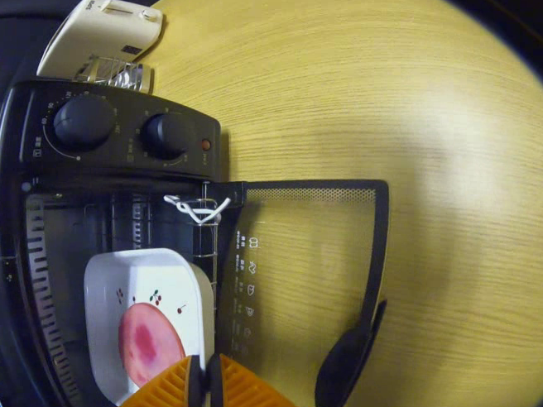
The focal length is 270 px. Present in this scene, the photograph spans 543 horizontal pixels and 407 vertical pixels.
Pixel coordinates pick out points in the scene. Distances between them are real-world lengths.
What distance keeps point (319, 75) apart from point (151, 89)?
24.6 centimetres

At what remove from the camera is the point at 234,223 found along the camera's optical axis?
0.734 feet

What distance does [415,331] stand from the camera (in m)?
0.150

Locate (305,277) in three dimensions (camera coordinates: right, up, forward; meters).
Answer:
(0.027, -0.062, 0.192)

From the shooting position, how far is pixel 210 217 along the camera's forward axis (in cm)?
19.1

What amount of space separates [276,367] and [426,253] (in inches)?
6.32

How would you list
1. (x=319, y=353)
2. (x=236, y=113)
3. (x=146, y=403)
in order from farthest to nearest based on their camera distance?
(x=236, y=113) > (x=319, y=353) > (x=146, y=403)

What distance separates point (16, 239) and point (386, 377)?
0.898 ft

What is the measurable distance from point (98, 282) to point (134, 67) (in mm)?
351

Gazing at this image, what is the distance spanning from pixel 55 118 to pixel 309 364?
0.266 meters

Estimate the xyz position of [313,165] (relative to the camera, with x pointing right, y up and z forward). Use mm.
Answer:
(34, 35, 210)

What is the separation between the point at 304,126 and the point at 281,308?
6.75 inches

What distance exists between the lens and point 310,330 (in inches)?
7.13

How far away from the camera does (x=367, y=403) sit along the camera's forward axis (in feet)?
0.481

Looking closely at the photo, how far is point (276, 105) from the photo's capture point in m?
0.233

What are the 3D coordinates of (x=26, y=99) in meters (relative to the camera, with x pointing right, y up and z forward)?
(-0.129, 0.080, 0.091)

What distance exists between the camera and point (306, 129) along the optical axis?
0.217 meters

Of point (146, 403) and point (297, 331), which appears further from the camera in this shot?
point (297, 331)

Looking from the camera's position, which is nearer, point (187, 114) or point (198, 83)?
point (187, 114)

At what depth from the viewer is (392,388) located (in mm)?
143

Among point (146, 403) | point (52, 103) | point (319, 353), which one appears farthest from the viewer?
point (319, 353)

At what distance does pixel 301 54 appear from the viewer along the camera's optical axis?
22.6 cm

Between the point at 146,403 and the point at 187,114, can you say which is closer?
the point at 146,403
